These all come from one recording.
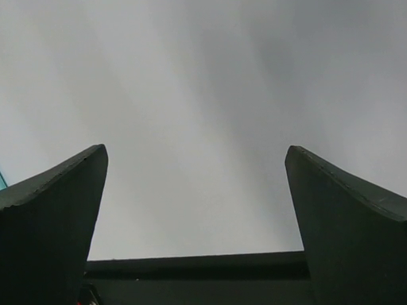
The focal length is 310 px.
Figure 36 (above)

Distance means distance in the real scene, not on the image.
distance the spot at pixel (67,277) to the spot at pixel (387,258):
10 cm.
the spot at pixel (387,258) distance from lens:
7 cm.
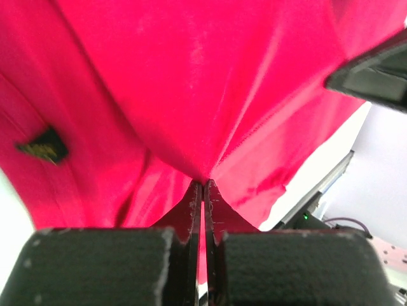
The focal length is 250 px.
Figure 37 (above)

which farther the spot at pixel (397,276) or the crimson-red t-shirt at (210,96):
The spot at pixel (397,276).
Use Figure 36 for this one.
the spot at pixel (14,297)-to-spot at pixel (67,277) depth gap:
3 cm.
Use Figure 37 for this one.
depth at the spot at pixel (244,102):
18 cm.
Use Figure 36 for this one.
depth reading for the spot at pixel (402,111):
23 cm.
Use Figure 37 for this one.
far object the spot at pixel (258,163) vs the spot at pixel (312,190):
The spot at pixel (312,190).
